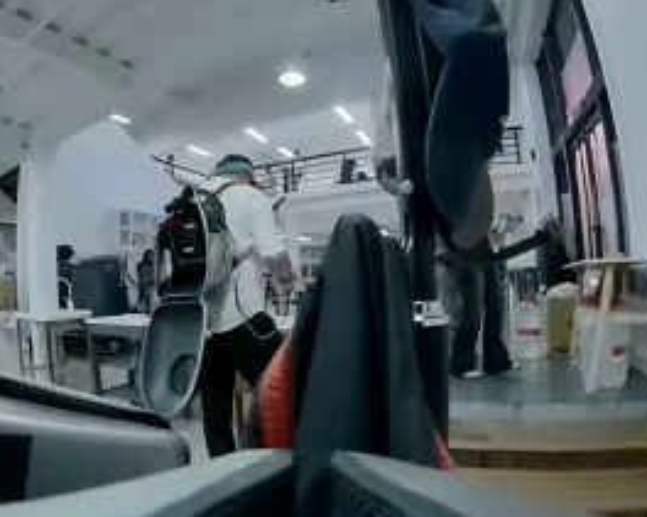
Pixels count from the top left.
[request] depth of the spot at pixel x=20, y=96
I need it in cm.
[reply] 270.2 centimeters
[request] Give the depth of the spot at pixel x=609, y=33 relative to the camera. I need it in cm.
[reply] 224.2 centimeters
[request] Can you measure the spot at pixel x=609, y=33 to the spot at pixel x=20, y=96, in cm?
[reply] 504.8 centimeters
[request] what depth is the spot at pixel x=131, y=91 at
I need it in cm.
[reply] 281.5 centimeters
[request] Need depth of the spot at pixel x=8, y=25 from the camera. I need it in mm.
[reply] 1760 millimeters
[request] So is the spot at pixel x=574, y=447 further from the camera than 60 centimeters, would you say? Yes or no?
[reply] yes
